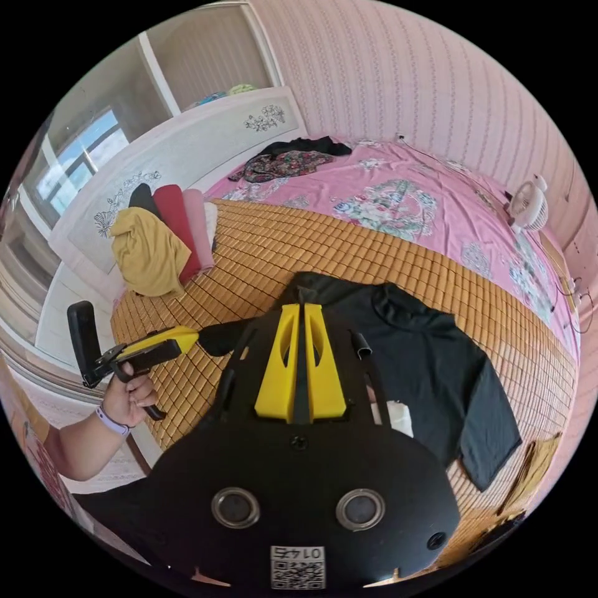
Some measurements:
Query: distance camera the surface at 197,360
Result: Maybe 14.7 in.
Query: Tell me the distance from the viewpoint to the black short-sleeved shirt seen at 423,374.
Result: 10.9 in or so.
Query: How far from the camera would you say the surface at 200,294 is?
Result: Maybe 18.9 in.
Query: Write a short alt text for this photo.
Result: Fisheye view from a hand-held gripper over a bed with a woven mat and clothes laid out on it.
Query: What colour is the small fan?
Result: White or off-white.
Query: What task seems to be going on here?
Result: Someone seems to be folding clothes on a bed using hand-held grippers.
